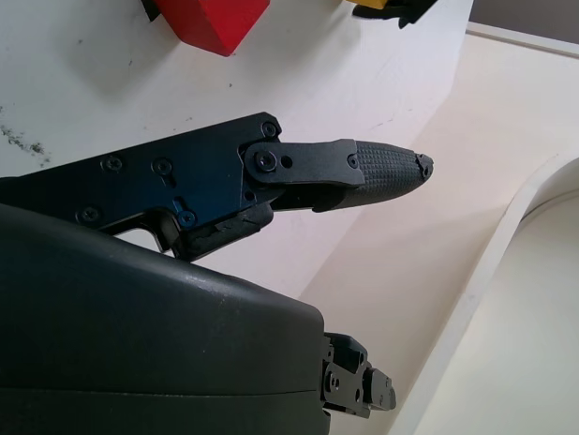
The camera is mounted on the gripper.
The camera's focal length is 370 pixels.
depth check: the point at column 27, row 48 beyond the point at column 192, row 96?
No
Checking: how far is the point at column 130, row 123 from my camera right now? No need to be exact.
It's roughly 24 centimeters from the lens.
What's the depth to the point at column 499, row 319? No need to be exact.
I'd say 81 centimeters.
